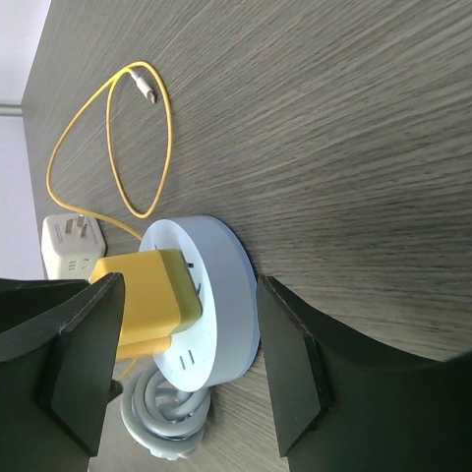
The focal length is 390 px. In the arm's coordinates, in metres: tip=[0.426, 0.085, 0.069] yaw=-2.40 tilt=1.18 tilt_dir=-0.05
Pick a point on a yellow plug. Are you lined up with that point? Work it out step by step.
Yellow plug: pixel (162, 307)
Spot straight below the gripper: (293, 265)
Offset right in the image ~ -0.034 m
Offset up in the image ~ -0.021 m
Image right, in the arm's axes = (cos(yaw), sin(yaw)) = (cos(-2.40), sin(-2.40)) = (-0.737, -0.675)
Image up, in the arm's axes = (-sin(yaw), cos(yaw)) = (0.675, -0.737)
Move = offset right * image right + offset up * image up = -0.034 * (-0.737, -0.675) + (-0.021) * (0.675, -0.737) = (0.011, 0.038) m
Goal = tip + move = (0.426, 0.085) + (0.011, 0.038) = (0.437, 0.123) m
Length of the move = sqrt(0.011**2 + 0.038**2) = 0.040 m
Lined up (within 0.02 m)? 0.040 >= 0.02, so no
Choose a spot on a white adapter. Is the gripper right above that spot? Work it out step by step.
White adapter: pixel (73, 243)
Spot straight below the gripper: (293, 265)
Offset right in the image ~ -0.278 m
Offset up in the image ~ -0.031 m (as if seen from straight overhead; perspective puts the point's pixel above the landing spot)
Image right, in the arm's axes = (cos(yaw), sin(yaw)) = (cos(-2.40), sin(-2.40)) = (-0.737, -0.675)
Image up, in the arm's axes = (-sin(yaw), cos(yaw)) = (0.675, -0.737)
Move = offset right * image right + offset up * image up = -0.278 * (-0.737, -0.675) + (-0.031) * (0.675, -0.737) = (0.184, 0.210) m
Goal = tip + move = (0.426, 0.085) + (0.184, 0.210) = (0.610, 0.295) m
Length of the move = sqrt(0.184**2 + 0.210**2) = 0.279 m
Lined up (within 0.02 m)? 0.279 >= 0.02, so no
